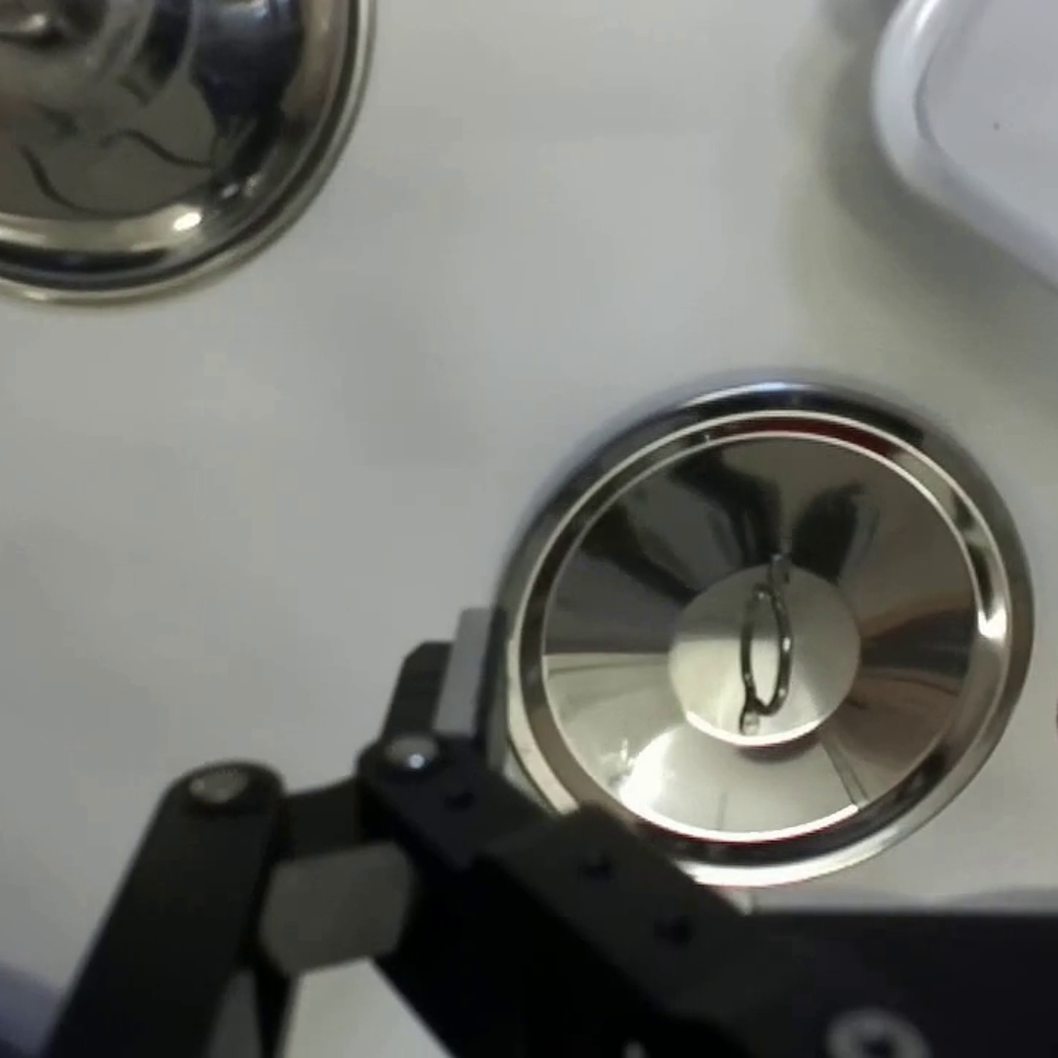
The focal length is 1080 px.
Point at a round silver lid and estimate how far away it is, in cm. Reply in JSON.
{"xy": [766, 589], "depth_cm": 20.0}
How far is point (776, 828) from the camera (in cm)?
21.6
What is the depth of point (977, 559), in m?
0.200
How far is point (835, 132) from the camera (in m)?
0.178
